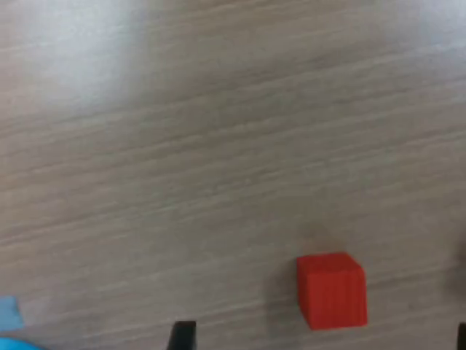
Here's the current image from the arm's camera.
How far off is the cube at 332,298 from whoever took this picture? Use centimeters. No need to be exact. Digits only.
19
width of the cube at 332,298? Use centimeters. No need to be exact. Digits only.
3
